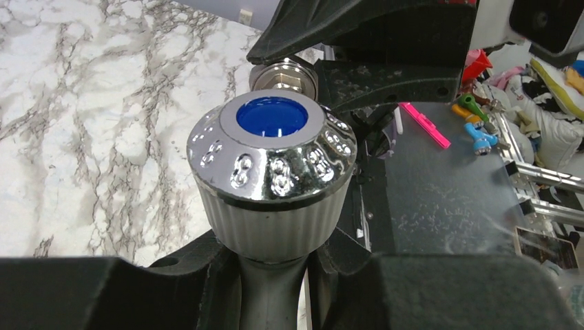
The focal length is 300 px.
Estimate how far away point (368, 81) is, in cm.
20.0
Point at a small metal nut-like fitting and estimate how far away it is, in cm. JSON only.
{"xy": [288, 75], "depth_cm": 16.4}
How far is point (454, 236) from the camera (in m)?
0.60
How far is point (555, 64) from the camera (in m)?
0.16
